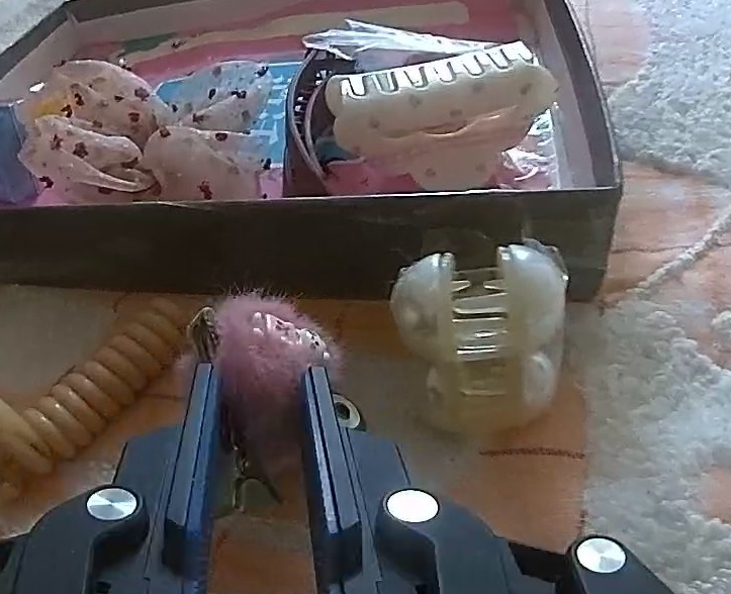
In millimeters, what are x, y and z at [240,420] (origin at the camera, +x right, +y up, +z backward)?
(-23, -23, -112)

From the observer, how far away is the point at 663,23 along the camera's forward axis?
0.938ft

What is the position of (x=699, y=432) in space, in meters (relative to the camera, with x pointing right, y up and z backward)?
(0.084, -0.035, -0.136)

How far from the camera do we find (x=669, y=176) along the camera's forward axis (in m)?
0.207

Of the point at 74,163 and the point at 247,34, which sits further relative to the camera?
the point at 247,34

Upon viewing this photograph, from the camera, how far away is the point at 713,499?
12.2 cm

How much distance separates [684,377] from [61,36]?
0.394 metres

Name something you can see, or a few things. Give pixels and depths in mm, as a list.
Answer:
- pink fluffy clip (265,358): 113 mm

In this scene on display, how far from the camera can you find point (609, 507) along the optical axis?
126 mm

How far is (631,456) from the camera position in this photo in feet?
0.445

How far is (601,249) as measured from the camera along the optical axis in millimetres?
159

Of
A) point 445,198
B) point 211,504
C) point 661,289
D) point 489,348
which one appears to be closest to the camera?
point 211,504

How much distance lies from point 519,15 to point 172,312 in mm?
245

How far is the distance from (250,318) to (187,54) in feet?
0.849

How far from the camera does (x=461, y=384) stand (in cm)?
13.7

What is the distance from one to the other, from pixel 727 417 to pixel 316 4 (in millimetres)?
303

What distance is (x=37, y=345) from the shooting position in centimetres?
18.5

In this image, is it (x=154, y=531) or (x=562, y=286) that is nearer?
(x=154, y=531)
